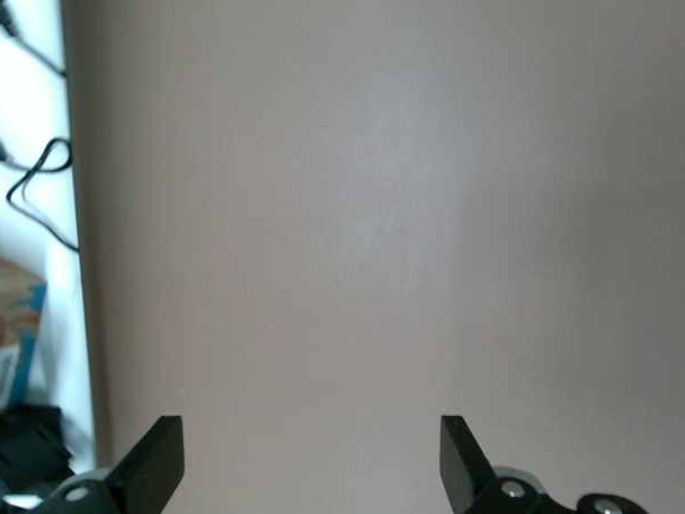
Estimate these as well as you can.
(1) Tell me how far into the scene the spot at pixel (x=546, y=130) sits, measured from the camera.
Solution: The spot at pixel (x=546, y=130) sits about 408mm away.
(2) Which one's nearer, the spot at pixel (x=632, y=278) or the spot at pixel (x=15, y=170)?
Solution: The spot at pixel (x=632, y=278) is closer to the camera.
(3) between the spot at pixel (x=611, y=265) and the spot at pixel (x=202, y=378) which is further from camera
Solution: It's the spot at pixel (x=202, y=378).
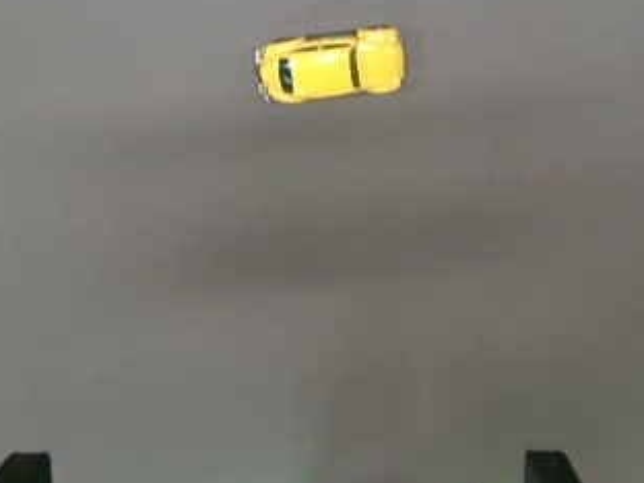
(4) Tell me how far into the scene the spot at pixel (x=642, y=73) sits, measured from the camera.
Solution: The spot at pixel (x=642, y=73) sits about 593mm away.
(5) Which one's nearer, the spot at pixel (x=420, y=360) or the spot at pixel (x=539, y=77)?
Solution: The spot at pixel (x=539, y=77) is closer to the camera.
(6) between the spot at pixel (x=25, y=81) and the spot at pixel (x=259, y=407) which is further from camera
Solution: It's the spot at pixel (x=259, y=407).
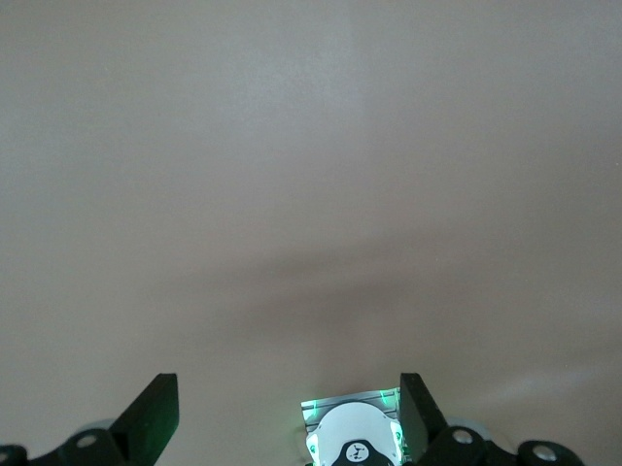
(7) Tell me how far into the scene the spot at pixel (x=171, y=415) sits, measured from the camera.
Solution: The spot at pixel (x=171, y=415) sits about 144mm away.
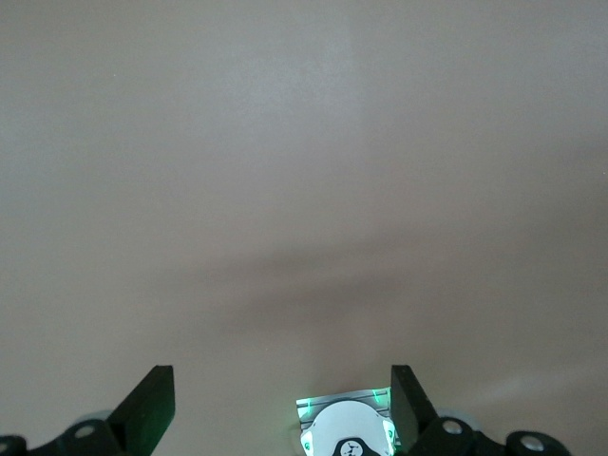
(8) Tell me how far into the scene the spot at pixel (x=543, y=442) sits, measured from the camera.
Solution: The spot at pixel (x=543, y=442) sits about 93mm away.
